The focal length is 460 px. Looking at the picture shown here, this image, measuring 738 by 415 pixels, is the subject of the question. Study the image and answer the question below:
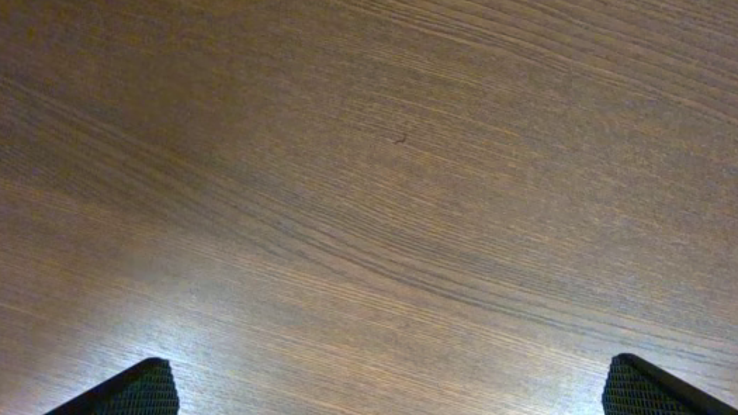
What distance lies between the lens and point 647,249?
0.292 m

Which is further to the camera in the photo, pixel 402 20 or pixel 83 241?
pixel 83 241

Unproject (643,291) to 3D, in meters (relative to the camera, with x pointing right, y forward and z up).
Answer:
(0.186, 0.297, -0.057)

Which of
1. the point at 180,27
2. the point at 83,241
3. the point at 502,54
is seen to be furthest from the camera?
the point at 83,241

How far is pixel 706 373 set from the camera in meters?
0.301

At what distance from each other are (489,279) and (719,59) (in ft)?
0.647

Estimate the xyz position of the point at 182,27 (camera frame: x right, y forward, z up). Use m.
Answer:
(-0.121, 0.305, 0.117)

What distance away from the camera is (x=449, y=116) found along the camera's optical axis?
0.964 feet

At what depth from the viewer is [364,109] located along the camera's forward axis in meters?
0.300

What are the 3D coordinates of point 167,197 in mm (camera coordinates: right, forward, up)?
(-139, 325, 7)

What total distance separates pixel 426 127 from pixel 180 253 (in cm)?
19.4

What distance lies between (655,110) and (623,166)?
0.039 meters

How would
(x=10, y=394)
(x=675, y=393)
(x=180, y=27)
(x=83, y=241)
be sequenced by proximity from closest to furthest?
(x=675, y=393)
(x=180, y=27)
(x=83, y=241)
(x=10, y=394)

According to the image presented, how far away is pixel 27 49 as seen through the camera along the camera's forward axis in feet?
1.047

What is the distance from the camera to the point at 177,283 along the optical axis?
33.4 cm

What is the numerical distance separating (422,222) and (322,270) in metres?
0.077

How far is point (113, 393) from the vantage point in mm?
77

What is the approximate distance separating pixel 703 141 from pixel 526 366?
189 mm

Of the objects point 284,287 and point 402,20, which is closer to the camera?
point 402,20

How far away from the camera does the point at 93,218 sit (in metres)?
0.334

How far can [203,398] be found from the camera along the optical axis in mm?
347

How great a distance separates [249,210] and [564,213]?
0.213m

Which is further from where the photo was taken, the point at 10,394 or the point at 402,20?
the point at 10,394
